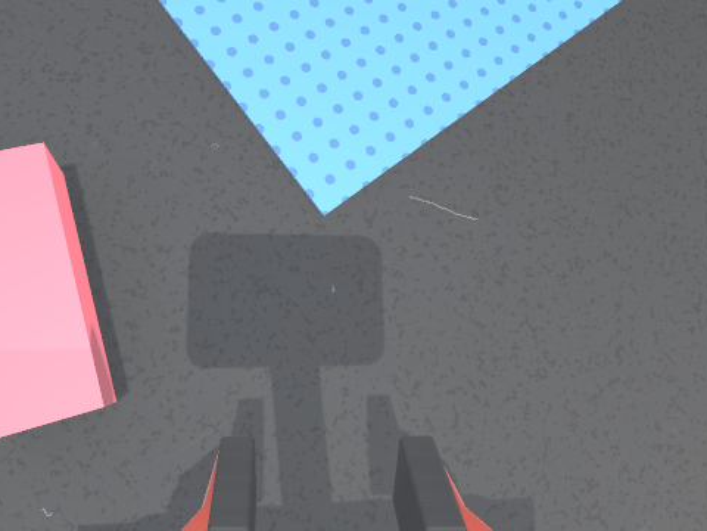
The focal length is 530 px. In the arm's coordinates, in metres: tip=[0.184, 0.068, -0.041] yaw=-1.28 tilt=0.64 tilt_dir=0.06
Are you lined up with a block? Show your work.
Block: at (15, 291)
Going straight down, the gripper lands at: (289, 443)
Error right in the image ≈ -0.079 m
Error up in the image ≈ 0.043 m
Image right, in the arm's axes = (cos(yaw), sin(yaw)) = (cos(-1.28), sin(-1.28)) = (0.287, -0.958)
Image up, in the arm's axes = (-sin(yaw), cos(yaw)) = (0.958, 0.287)
Move = error right · image right + error up · image up = -0.079 · (0.287, -0.958) + 0.043 · (0.958, 0.287) = (0.019, 0.088) m
Target = tip + move = (0.184, 0.068) + (0.019, 0.088) = (0.203, 0.156) m
Length of the move = √(0.019² + 0.088²) = 0.090 m
Lined up (within 0.02 m)? 0.090 ≥ 0.02, so no
